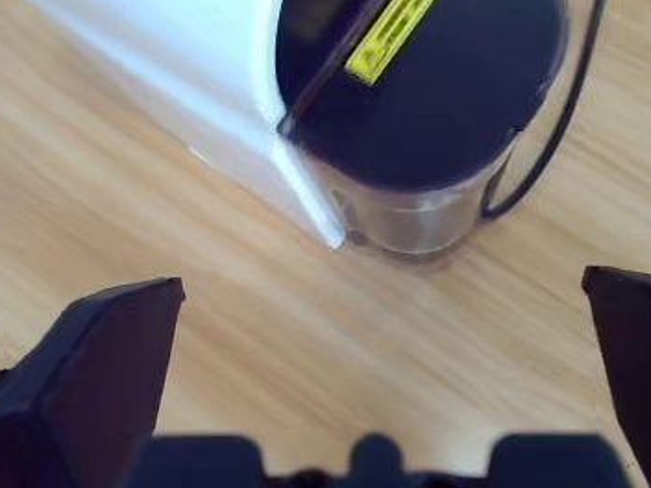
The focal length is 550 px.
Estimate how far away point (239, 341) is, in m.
0.358
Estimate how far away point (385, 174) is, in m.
0.187
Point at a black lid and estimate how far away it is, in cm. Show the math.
Position in the image: (415, 124)
Edge pixels: (374, 19), (522, 126)
Size in the image = sqrt((522 - 374)**2 + (126 - 19)**2) = 183 px
Real size ~ 6.5 cm
Distance from the camera = focal length * real size / size in the image = 550 * 6.5 / 183 = 19.5 cm
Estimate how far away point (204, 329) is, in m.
0.361
